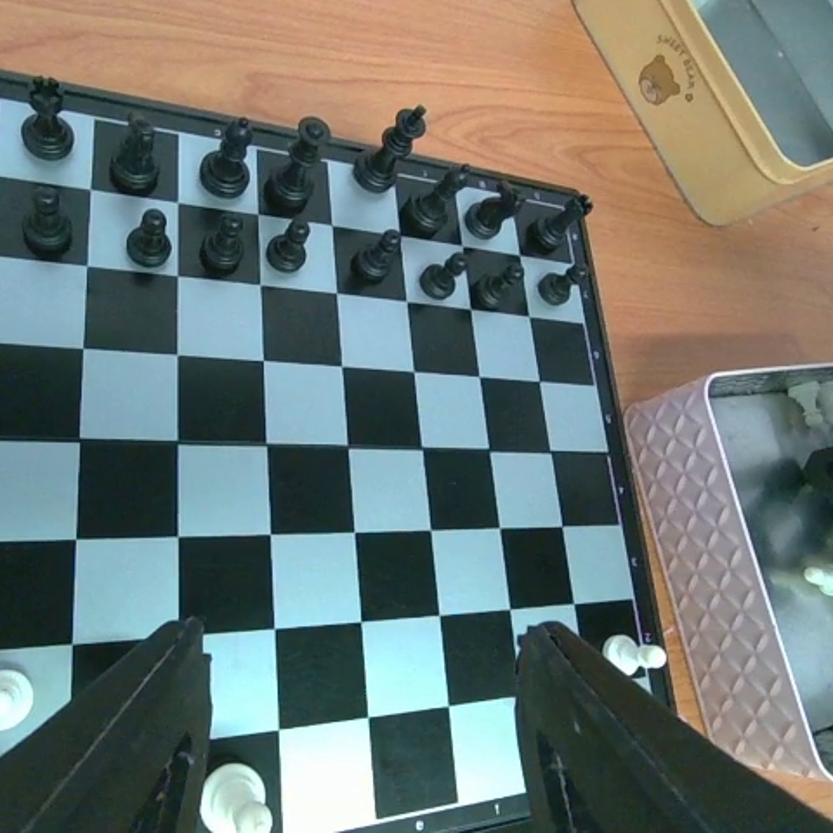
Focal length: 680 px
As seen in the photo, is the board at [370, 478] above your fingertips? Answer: yes
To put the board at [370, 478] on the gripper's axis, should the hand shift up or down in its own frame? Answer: down
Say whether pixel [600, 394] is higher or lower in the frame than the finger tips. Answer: higher
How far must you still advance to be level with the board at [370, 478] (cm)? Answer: 15.3 cm
